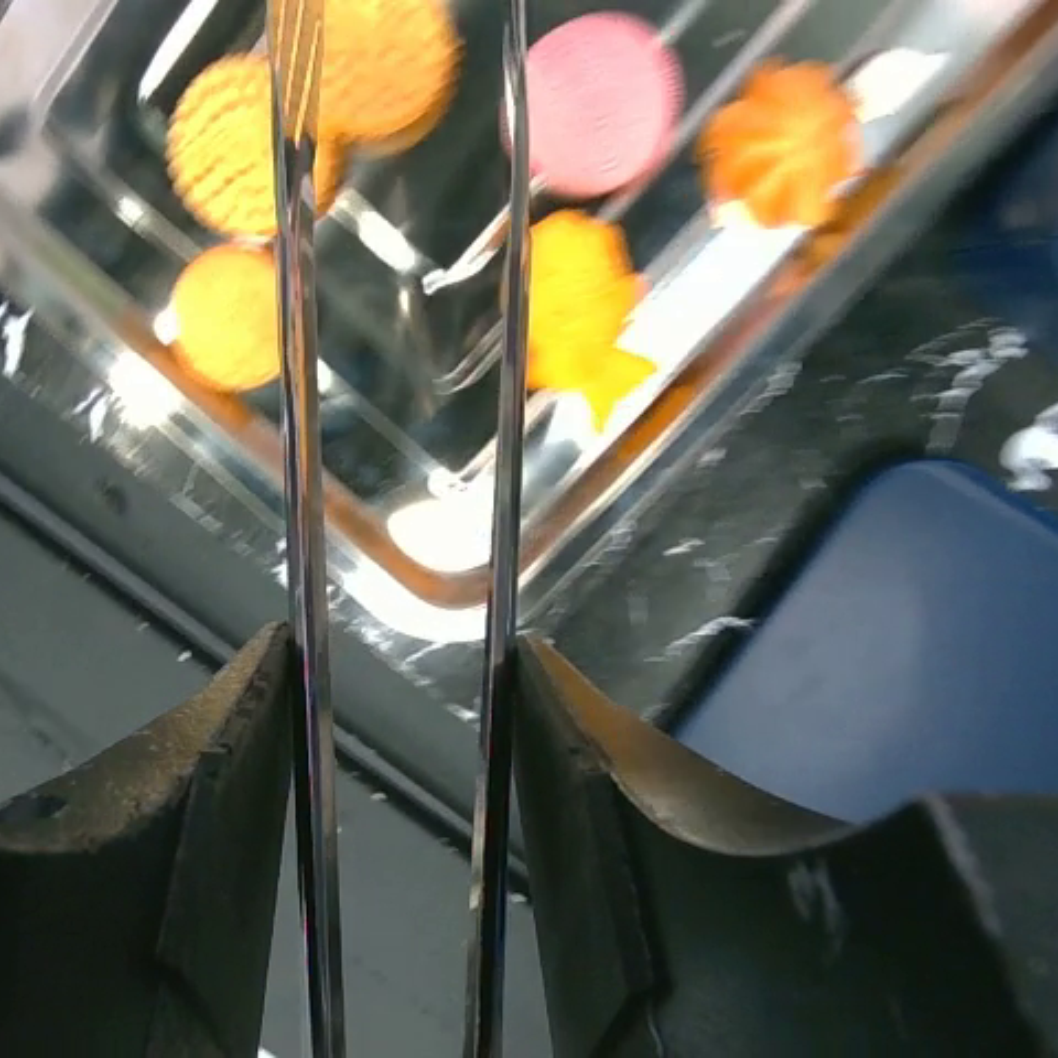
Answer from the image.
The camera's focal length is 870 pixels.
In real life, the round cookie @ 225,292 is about 4 centimeters long.
